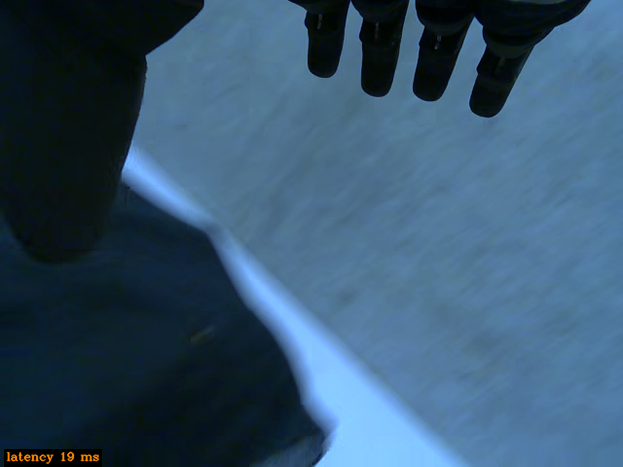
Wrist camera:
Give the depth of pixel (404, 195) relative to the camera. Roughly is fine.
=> 0.56m from the camera.
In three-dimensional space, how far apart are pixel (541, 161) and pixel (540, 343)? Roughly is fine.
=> The distance is about 0.24m.
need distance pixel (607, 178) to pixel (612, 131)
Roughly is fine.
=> About 0.06m, straight-line.
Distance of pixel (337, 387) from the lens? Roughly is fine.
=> About 0.53m from the camera.
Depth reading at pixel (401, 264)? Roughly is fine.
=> Its depth is about 0.57m.
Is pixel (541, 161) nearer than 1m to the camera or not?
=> Yes.
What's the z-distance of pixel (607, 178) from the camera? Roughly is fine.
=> That's 0.48m.
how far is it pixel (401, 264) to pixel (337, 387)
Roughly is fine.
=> approx 0.20m
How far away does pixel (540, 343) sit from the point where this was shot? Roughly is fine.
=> Roughly 0.51m from the viewpoint.
